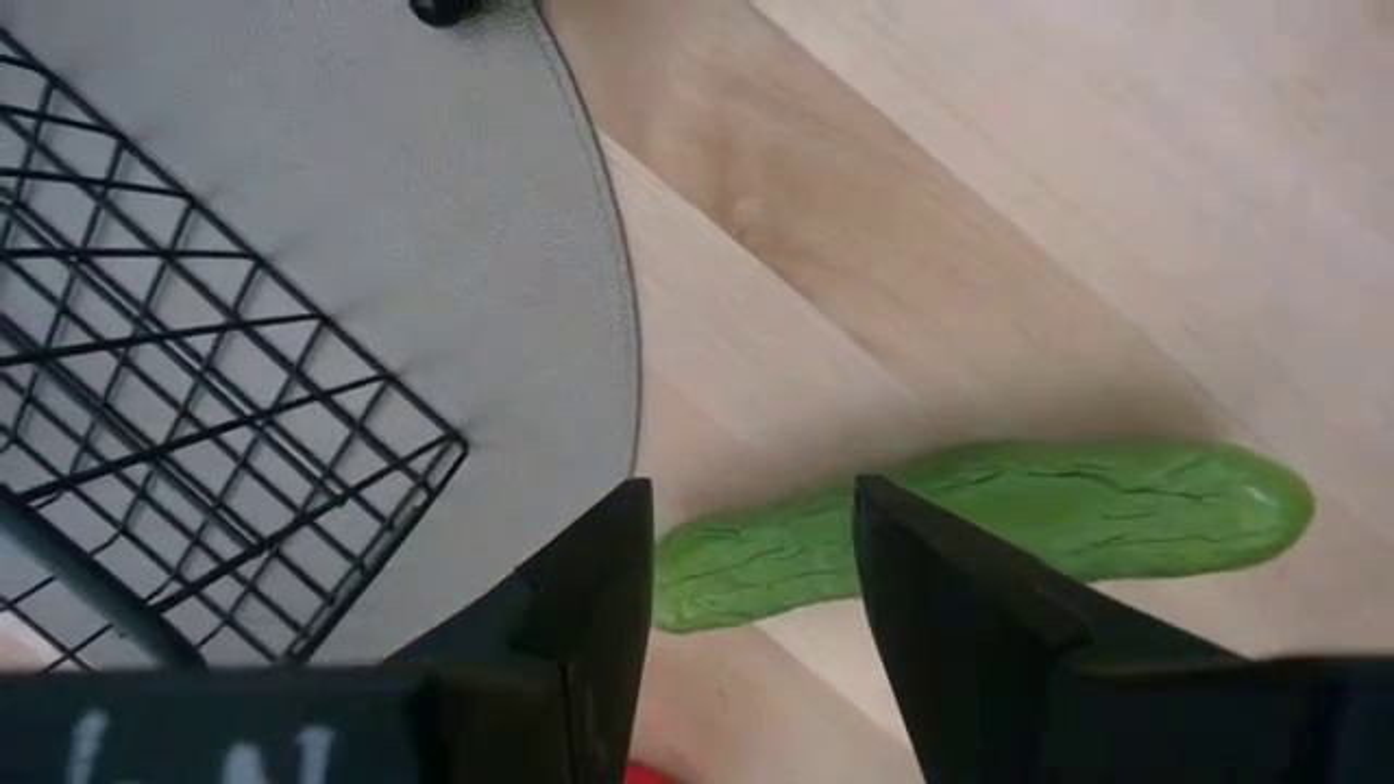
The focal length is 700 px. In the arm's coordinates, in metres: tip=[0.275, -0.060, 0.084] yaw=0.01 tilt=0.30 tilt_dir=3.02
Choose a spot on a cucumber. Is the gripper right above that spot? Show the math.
Cucumber: pixel (1120, 510)
Where the gripper would land: (823, 351)
Gap right in the picture ≈ 0.072 m
Gap up in the picture ≈ -0.021 m
Picture right, in the arm's axes = (cos(yaw), sin(yaw)) = (cos(0.01), sin(0.01)) = (1.000, 0.010)
Picture up, in the arm's axes = (-sin(yaw), cos(yaw)) = (-0.010, 1.000)
Move = gap right · picture right + gap up · picture up = 0.072 · (1.000, 0.010) + (-0.021) · (-0.010, 1.000) = (0.072, -0.020) m
Goal = tip + move = (0.275, -0.060) + (0.072, -0.020) = (0.347, -0.080) m
Length of the move = √(0.072² + (-0.020)²) = 0.075 m
Lined up (within 0.02 m)? 0.075 ≥ 0.02, so no
